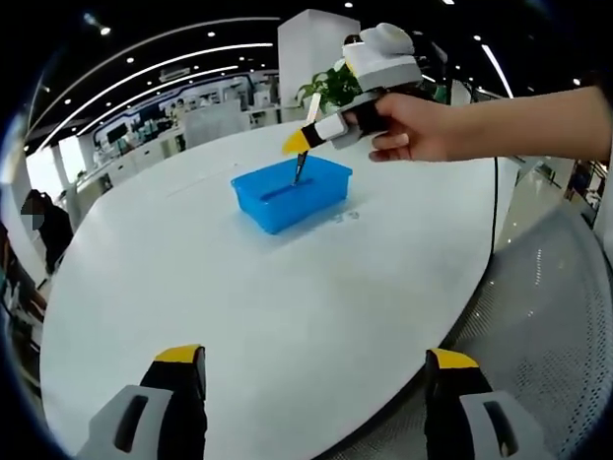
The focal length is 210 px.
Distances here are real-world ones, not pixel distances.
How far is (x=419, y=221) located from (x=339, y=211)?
13.2 centimetres

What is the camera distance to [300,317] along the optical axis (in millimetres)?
188

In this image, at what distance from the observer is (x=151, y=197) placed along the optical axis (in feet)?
1.52

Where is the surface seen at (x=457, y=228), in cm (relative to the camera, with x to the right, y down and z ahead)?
(25.4, -0.9, 28.4)

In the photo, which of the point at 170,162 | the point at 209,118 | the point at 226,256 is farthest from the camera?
the point at 209,118

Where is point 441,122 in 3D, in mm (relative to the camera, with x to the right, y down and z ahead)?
(119, -101, 141)

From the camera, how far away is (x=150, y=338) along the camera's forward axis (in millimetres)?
163

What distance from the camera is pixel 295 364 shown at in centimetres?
15.0

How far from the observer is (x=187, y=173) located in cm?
55.7

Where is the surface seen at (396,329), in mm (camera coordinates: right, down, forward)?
(86, 94, 168)

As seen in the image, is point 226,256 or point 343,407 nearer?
point 343,407

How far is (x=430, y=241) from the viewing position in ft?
0.86

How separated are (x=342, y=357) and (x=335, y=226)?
186mm

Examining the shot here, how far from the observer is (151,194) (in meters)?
0.48

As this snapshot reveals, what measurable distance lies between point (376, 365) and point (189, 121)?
1.77 metres

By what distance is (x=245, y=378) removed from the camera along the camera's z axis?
14.0 centimetres

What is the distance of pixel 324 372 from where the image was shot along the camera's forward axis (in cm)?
14.3

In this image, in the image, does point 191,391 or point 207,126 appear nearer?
point 191,391

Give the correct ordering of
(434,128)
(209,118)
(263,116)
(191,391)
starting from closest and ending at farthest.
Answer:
(191,391) < (434,128) < (209,118) < (263,116)

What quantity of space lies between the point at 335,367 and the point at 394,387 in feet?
0.18

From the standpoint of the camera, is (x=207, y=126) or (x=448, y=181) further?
(x=207, y=126)

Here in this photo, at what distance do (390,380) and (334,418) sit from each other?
0.187 feet

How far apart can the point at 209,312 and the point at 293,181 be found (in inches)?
11.26
